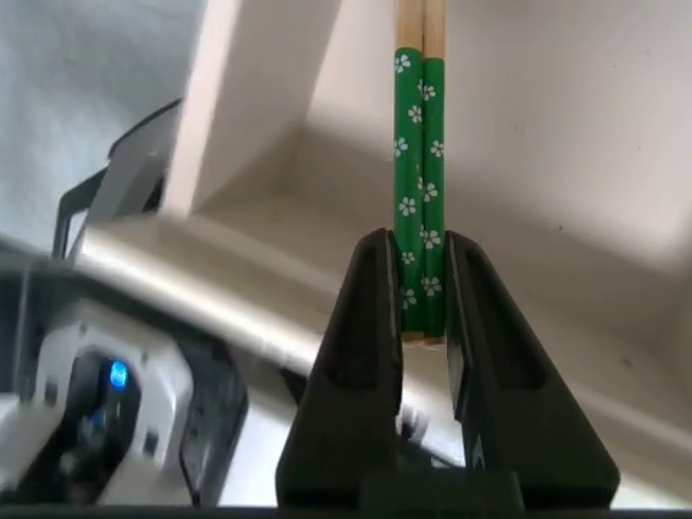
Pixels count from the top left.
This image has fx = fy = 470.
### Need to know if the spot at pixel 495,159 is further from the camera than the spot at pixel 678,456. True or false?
True

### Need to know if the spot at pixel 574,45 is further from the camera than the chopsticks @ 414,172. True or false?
True

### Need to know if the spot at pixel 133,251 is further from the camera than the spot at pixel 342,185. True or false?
False

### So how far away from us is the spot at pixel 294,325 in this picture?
Approximately 23.8cm.

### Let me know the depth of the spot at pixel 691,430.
23.4cm.

